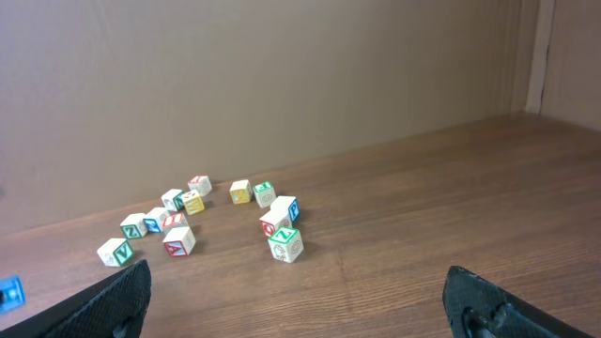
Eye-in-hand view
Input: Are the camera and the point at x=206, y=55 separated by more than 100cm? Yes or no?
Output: No.
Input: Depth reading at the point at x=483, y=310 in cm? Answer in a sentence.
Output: The image puts the point at x=483, y=310 at a depth of 8cm.
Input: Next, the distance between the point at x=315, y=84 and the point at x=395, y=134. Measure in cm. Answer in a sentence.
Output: The point at x=315, y=84 and the point at x=395, y=134 are 21cm apart.
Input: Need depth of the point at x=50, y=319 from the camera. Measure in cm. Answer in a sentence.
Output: The z-distance from the camera to the point at x=50, y=319 is 6cm.
